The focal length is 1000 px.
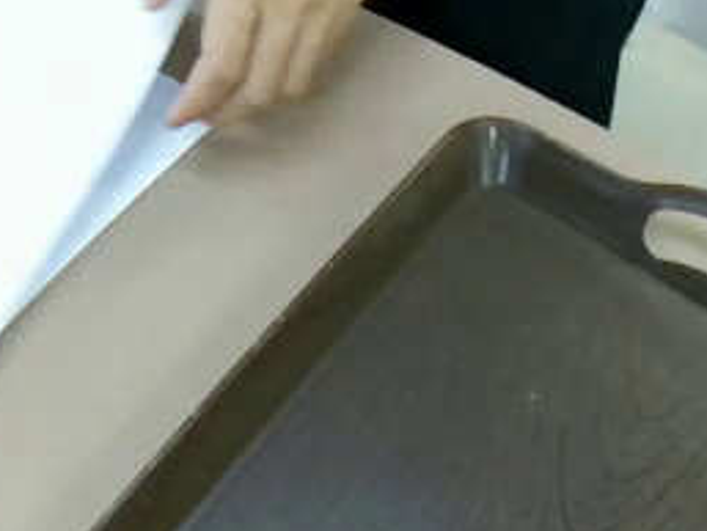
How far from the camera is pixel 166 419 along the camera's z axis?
0.42 m

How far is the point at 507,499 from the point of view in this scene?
0.40 meters

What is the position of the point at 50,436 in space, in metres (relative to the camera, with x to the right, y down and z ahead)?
(-0.134, 0.072, 0.420)

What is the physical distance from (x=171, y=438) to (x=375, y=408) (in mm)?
88

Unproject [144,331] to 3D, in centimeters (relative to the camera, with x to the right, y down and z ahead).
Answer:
(-9.5, 2.9, 44.6)

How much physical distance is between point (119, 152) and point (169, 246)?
7.0 cm

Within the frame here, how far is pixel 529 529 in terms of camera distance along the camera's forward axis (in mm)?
386

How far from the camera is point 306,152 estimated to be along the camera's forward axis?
0.50 meters

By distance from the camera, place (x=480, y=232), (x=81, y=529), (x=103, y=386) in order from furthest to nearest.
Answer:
(x=480, y=232)
(x=103, y=386)
(x=81, y=529)

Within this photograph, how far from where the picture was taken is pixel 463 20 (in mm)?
722

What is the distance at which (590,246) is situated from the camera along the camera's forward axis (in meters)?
0.46

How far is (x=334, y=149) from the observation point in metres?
0.50

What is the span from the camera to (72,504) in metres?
0.40

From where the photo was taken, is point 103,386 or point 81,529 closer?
point 81,529

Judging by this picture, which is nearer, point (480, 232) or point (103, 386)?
point (103, 386)

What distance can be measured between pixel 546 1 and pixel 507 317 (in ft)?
1.13

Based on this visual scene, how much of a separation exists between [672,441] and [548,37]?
0.41m

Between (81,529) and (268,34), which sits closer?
(81,529)

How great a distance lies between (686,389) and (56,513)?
0.914ft

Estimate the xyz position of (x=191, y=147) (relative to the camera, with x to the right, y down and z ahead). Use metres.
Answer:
(-0.083, -0.062, 0.508)

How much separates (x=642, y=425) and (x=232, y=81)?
0.793 ft

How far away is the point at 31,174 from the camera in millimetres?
505

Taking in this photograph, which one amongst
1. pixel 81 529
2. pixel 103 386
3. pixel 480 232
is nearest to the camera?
pixel 81 529
